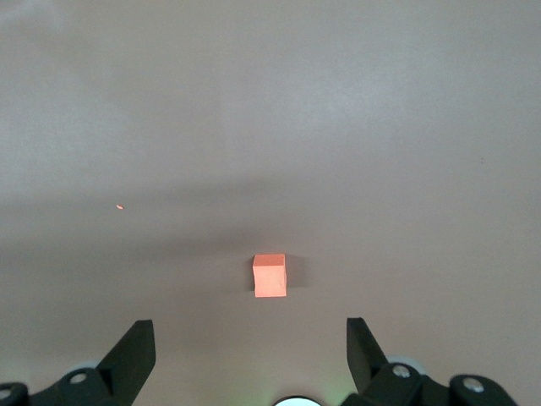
The lateral shift required before the jaws line up with the orange block is 1 centimeter right.
The orange block lies ahead of the gripper tips, along the gripper axis, by 43 centimeters.
